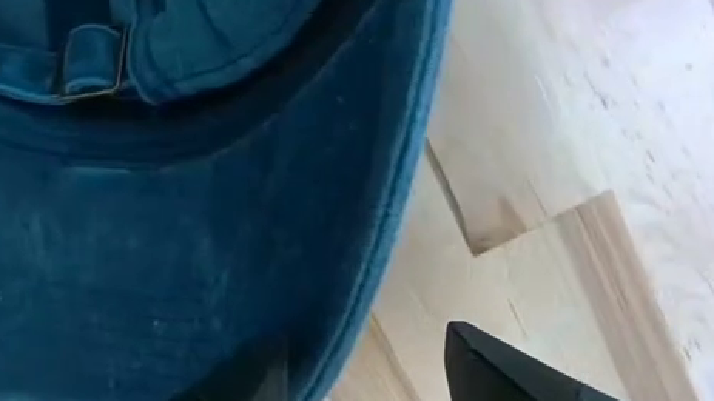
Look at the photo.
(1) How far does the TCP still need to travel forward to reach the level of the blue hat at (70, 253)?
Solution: Around 1.4 in
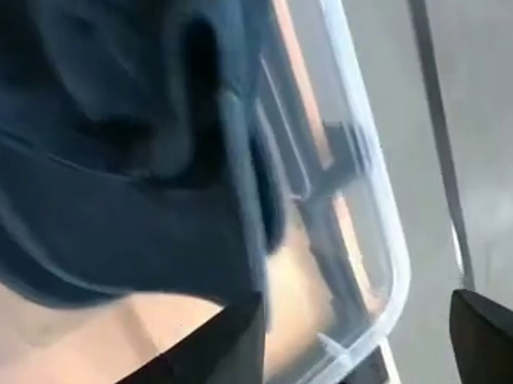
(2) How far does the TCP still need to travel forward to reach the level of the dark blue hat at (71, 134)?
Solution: Around 5.1 in
